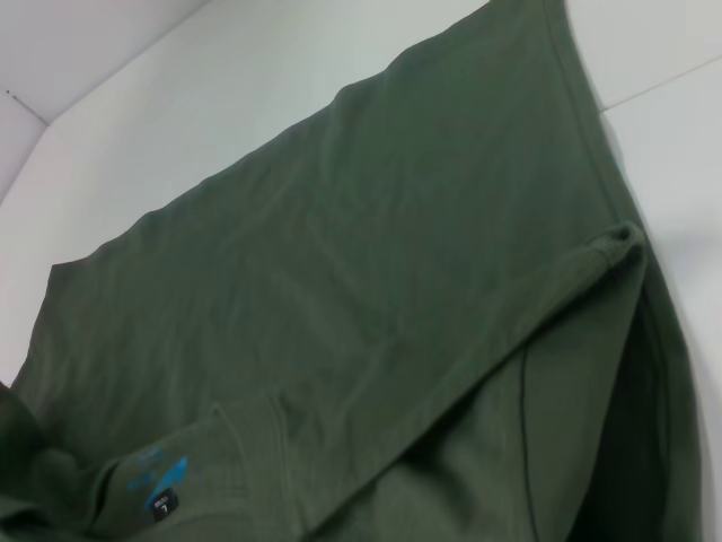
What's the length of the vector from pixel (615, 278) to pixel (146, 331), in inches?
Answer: 13.8
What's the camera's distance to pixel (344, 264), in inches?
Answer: 16.0
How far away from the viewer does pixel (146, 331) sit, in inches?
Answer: 20.0
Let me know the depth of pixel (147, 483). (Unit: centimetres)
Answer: 39.5
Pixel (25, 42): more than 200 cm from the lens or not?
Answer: No.
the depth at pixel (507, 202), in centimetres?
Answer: 35.2
